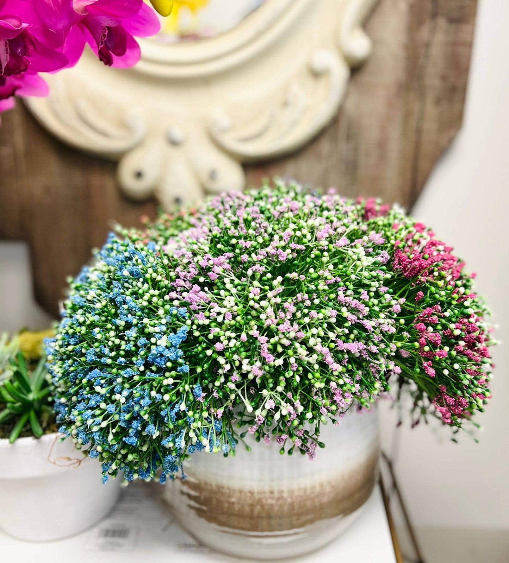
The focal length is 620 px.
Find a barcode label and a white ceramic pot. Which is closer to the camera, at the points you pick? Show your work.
Barcode label: at (112, 537), depth ≈ 55.3 cm
White ceramic pot: at (279, 493), depth ≈ 49.3 cm
Compare the depths: 49.3 < 55.3
Answer: white ceramic pot
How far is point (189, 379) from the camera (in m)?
0.439
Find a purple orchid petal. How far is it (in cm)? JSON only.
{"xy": [74, 45], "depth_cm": 44.8}
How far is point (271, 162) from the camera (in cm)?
72.2
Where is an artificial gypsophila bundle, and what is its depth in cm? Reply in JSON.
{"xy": [262, 328], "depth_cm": 44.3}
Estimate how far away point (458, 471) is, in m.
0.738
